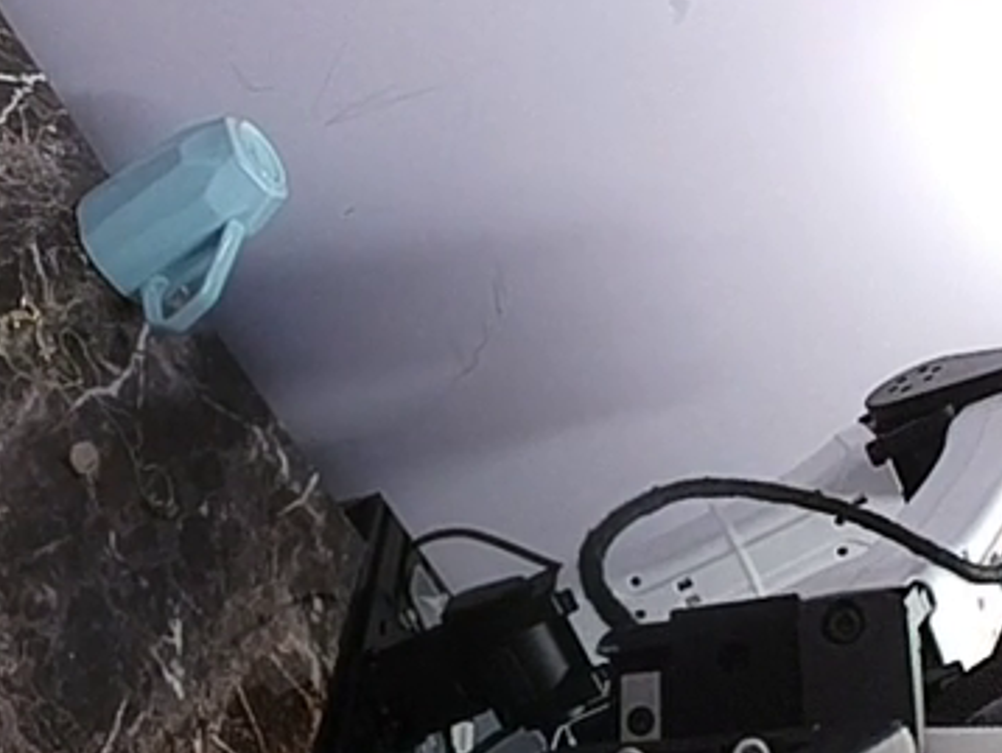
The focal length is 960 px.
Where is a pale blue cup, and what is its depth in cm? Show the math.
Pixel: (169, 222)
Opposite edges: (116, 285), (264, 137)
Span in pixels = sqrt((264 - 116)^2 + (285 - 137)^2) = 209 px
Actual span: about 12.3 cm
Distance from the camera = focal length * actual span / span in pixels = 960 * 12.3 / 209 = 56.5 cm
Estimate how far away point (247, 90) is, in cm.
63.5
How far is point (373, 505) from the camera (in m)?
0.78
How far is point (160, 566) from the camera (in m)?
0.47
